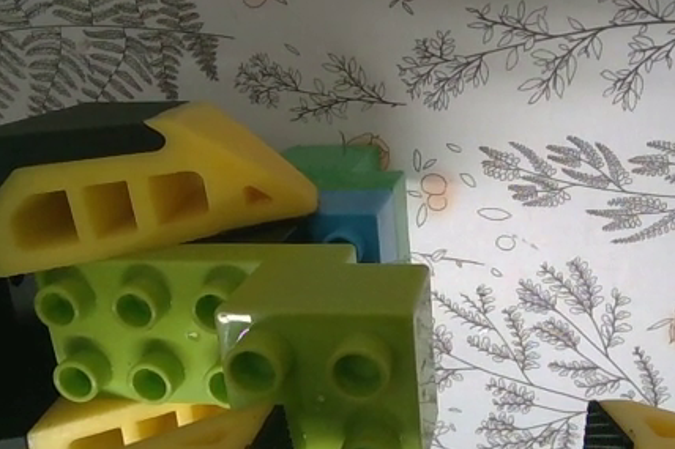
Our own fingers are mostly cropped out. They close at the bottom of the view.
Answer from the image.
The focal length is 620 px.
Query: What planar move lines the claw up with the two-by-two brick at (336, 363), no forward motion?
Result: Slide 15 millimetres to the left and 10 millimetres up.
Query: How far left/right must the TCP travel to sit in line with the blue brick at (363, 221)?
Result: About 16 millimetres to the left, I think.
